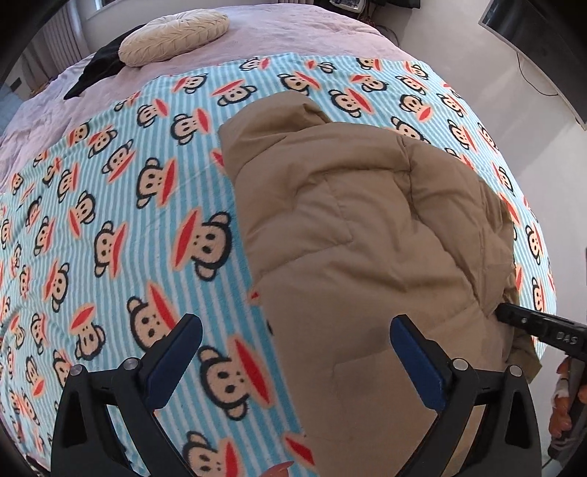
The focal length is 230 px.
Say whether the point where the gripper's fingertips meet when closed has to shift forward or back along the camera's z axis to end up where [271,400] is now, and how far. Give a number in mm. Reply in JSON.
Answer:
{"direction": "forward", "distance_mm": 64}

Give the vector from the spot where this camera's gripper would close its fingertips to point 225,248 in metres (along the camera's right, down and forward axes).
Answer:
(-0.080, -0.037, 0.120)

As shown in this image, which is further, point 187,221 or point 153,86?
point 153,86

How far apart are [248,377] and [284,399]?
44 mm

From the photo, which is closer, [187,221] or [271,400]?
[271,400]

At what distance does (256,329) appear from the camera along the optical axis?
0.728ft

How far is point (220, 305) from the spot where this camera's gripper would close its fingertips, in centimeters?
13.0

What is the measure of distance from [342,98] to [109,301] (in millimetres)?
533

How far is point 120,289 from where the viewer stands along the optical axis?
0.730 ft

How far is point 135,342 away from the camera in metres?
0.20

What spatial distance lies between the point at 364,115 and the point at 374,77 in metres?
0.23

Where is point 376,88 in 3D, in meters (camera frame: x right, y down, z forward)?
(0.193, -0.389, 0.418)

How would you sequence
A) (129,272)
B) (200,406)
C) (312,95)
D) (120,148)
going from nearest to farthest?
(200,406) < (129,272) < (120,148) < (312,95)

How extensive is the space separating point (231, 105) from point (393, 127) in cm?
31.0

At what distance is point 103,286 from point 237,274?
19.7 cm

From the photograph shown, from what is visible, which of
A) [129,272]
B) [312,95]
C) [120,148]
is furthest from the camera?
[312,95]

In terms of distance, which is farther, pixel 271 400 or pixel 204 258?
pixel 204 258

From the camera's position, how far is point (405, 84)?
1.457 ft

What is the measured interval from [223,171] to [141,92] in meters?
0.45

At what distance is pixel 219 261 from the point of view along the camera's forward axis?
246 millimetres

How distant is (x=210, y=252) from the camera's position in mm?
248

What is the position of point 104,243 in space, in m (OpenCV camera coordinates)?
(-0.272, -0.010, 0.236)

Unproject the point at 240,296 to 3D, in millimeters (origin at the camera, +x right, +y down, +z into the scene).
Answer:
(-60, 49, 235)

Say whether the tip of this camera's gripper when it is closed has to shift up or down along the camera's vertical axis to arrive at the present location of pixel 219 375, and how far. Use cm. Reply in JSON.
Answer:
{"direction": "down", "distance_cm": 9.4}

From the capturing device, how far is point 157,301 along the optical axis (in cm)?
22.4

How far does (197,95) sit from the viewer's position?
358 mm

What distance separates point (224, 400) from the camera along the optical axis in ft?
0.62
